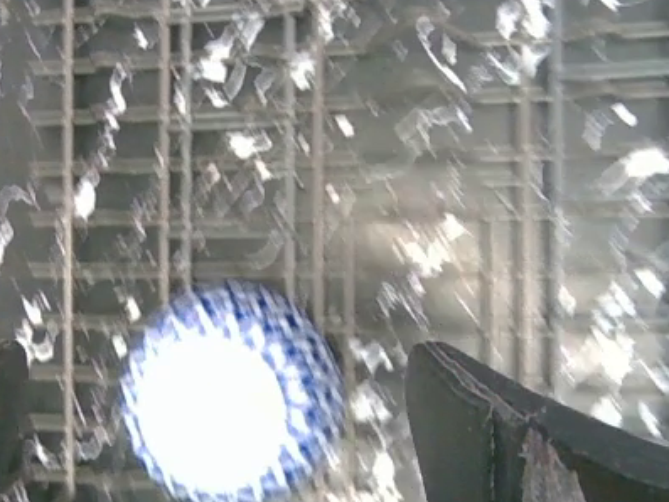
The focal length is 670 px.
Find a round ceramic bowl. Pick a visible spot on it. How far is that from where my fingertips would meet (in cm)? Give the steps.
Where the fingertips would meet: pixel (216, 352), depth ≈ 14.9 cm
Round ceramic bowl: pixel (230, 388), depth ≈ 29.3 cm
Ahead = object depth - fingertip depth = 29.3 - 14.9 = 14.4 cm
Right of the fingertips ≈ -0.2 cm
Down from the fingertips ≈ 3.2 cm
Total distance = √(ahead² + right² + down²) = √(14.4² + (-0.2)² + 3.2²) = 14.8 cm
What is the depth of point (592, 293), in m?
0.323
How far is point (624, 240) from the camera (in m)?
0.320
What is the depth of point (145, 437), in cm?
29.4
